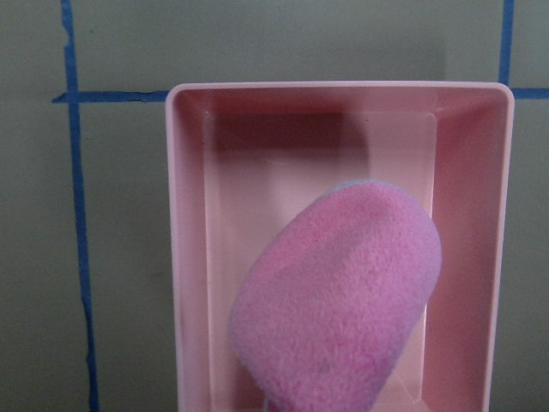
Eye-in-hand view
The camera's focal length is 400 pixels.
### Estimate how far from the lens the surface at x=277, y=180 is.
Approximately 0.381m.

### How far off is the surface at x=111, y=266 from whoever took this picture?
Approximately 0.389m.

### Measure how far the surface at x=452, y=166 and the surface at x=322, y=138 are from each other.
Approximately 0.122m.

